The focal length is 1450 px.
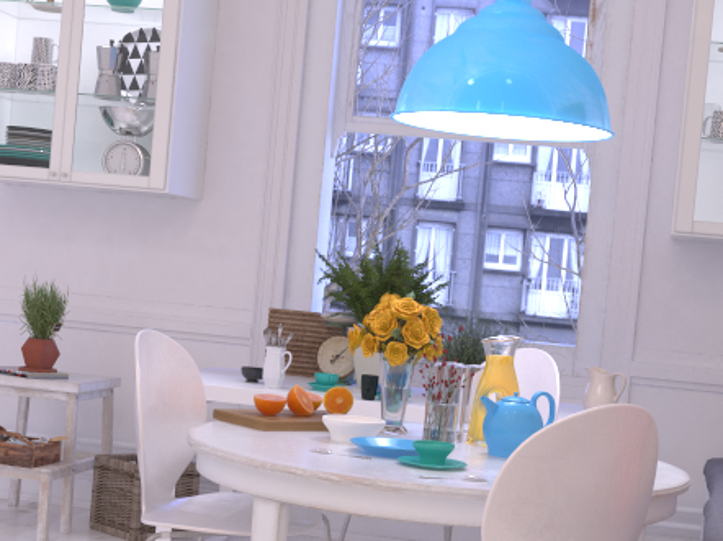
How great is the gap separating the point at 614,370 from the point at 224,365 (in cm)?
149

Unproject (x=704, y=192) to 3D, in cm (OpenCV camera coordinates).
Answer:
(116, -26, 487)

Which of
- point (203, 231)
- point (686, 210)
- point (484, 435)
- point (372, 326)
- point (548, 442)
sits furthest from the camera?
point (203, 231)

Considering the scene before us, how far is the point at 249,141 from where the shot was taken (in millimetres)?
5618

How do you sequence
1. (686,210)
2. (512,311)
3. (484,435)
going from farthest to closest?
1. (512,311)
2. (686,210)
3. (484,435)

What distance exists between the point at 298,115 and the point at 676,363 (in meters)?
1.71

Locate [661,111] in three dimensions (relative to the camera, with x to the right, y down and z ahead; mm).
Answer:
(1097, -579, 5291)

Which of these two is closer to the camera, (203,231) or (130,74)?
(130,74)

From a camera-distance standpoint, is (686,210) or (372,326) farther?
(686,210)

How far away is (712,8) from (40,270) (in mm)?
2759

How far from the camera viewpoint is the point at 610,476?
7.72ft

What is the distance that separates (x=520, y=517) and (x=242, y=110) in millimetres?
3566

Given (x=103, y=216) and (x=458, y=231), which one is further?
(x=458, y=231)

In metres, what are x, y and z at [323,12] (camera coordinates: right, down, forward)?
(-0.14, -0.99, 5.60)

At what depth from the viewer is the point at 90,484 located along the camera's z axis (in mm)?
5720

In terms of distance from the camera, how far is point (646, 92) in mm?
5297

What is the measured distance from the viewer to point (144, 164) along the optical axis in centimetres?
529

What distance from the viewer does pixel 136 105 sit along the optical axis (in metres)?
5.30

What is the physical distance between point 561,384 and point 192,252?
1.52 metres

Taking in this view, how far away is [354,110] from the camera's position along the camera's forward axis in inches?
224

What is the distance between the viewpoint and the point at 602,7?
5475mm

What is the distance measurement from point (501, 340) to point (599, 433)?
111 centimetres

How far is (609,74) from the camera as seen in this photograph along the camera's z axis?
5.37 m
